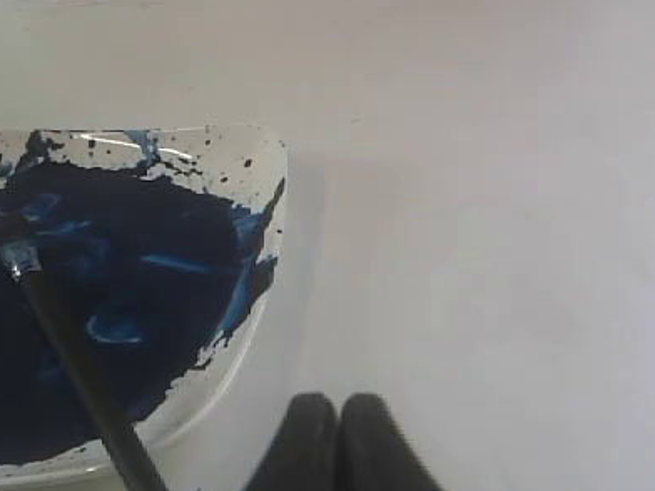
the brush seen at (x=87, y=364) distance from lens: 34 cm
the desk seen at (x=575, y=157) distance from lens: 45 cm
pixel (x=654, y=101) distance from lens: 50 cm
